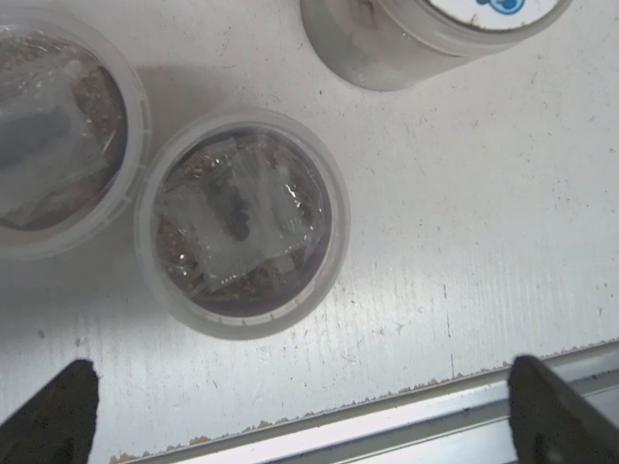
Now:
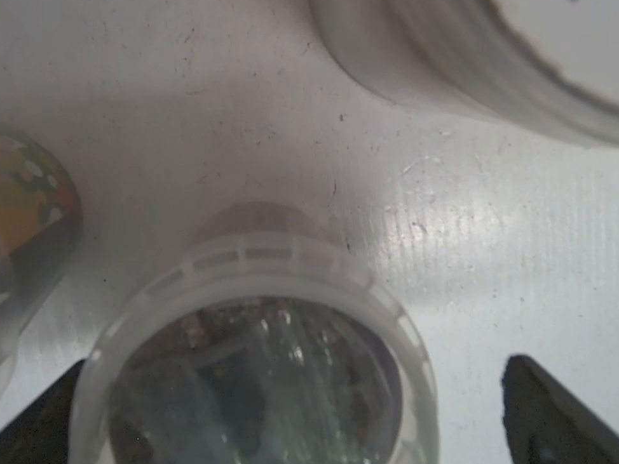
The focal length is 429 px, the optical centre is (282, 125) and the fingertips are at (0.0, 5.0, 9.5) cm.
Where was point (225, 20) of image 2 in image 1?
[250, 24]
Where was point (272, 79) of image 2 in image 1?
[278, 63]
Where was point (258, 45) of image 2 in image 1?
[270, 41]
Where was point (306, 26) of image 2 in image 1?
[300, 33]
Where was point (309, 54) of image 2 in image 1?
[302, 50]
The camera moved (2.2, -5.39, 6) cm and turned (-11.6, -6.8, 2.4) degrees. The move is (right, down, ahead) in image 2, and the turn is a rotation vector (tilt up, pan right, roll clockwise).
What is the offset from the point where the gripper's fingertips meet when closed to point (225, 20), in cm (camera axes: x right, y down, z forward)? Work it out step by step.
Match in image 1: (250, 24)
Lens distortion: small
With the camera's turn undone = (250, 24) rotated by (11.6, 6.8, -2.4) degrees = (294, -73)
Shift in y = -73 − 20 = -93 px
Pixels from centre = -73 − 125 = -198 px
Depth = (focal length × move down − pixels from centre × move ahead) ÷ shift = (429 × (-5.39) − (-198) × 6) ÷ (-93) = (-2312.31 − (-1188)) ÷ (-93) = -1124.31 ÷ (-93) = 12.1 cm
Right of the camera = (x − centre x) × depth ÷ focal length = (225 − 282) × 12.1 ÷ 429 = -1.6 cm
Down from the camera = (y − centre y) × depth ÷ focal length = (20 − 125) × 12.1 ÷ 429 = -3.0 cm
Offset = (right, down, depth) − fingertips = (-1.6, -3.0, 12.1) − (0.0, 5.0, 9.5) = (-1.6, -8.0, 2.6) cm
Between the fingers? no
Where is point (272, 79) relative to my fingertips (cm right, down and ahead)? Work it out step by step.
Match in image 1: (278, 63)
Lens distortion: small
With the camera's turn undone = (278, 63) rotated by (11.6, 6.8, -2.4) degrees = (326, -31)
Shift in y = -31 − 79 = -110 px
Pixels from centre = -31 − 125 = -156 px
Depth = (focal length × move down − pixels from centre × move ahead) ÷ shift = (429 × (-5.39) − (-156) × 6) ÷ (-110) = (-2312.31 − (-936)) ÷ (-110) = -1376.31 ÷ (-110) = 12.5 cm
Right of the camera = (x − centre x) × depth ÷ focal length = (272 − 282) × 12.5 ÷ 429 = -0.3 cm
Down from the camera = (y − centre y) × depth ÷ focal length = (79 − 125) × 12.5 ÷ 429 = -1.3 cm
Offset = (right, down, depth) − fingertips = (-0.3, -1.3, 12.5) − (0.0, 5.0, 9.5) = (-0.3, -6.3, 3.0) cm
Between the fingers? no
